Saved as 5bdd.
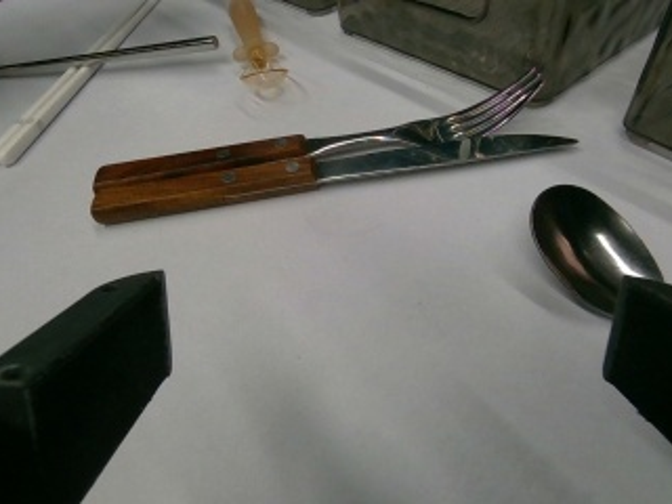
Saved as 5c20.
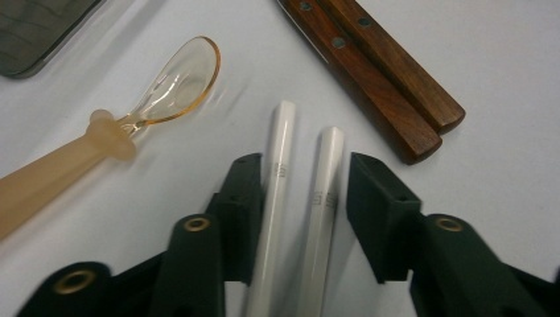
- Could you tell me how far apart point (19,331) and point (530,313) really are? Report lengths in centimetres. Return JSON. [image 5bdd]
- {"result_cm": 17.9}
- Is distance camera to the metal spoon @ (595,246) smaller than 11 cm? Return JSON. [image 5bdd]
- {"result": false}
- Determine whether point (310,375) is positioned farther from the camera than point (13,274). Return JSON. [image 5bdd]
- {"result": false}
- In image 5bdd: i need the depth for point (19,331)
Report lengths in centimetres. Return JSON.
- {"result_cm": 16.8}
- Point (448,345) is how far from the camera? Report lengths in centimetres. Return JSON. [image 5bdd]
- {"result_cm": 13.8}
